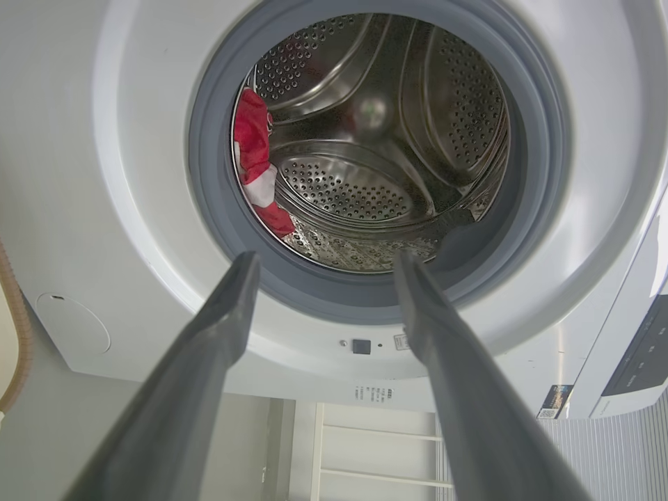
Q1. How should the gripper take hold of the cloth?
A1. Reach in through the round opening, pinch a loose fold of the cloth, and pull it out slowly without catching it on the rim.

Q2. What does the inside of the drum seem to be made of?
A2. It seems to be made of shiny metal, probably stainless steel.

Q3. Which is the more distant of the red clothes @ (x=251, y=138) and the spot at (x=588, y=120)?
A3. The red clothes @ (x=251, y=138).

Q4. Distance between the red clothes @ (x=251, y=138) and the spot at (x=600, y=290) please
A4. 417 mm.

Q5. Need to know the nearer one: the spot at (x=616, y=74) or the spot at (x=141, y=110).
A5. The spot at (x=616, y=74).

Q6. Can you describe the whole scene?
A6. The camera looks into the open front of a white washing machine, and the view appears turned on its side. A piece of red and white fabric lies against one side of the perforated drum, just inside a grey rubber seal. Two grey gripper fingers reach in from the bottom of the picture, with a pale wall and a white rack-like frame beyond the machine.

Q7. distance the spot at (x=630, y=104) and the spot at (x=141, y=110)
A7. 411 mm.

